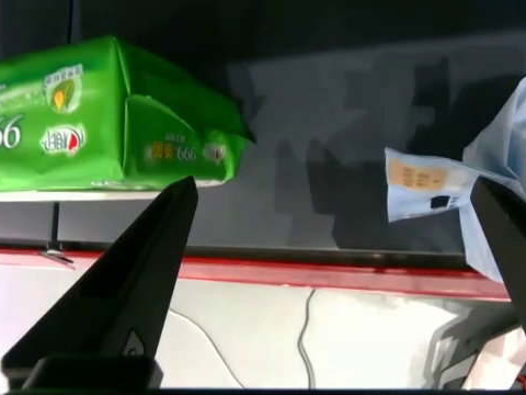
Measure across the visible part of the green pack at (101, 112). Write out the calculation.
Real size ≈ 6.6 cm
Endpoints: (101, 38), (103, 189)
Size in pixels = √((103 - 101)² + (189 - 38)²) = 151 px
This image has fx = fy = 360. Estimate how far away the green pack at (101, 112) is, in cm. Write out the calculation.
Distance from the camera = focal length · real size / size in pixels = 360 · 6.6 / 151 = 15.7 cm
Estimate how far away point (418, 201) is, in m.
0.145
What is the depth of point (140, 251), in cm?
9.1
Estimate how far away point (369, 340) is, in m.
1.135
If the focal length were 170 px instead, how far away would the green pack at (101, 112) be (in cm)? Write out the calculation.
Distance from the camera = focal length · real size / size in pixels = 170 · 6.6 / 151 = 7.4 cm
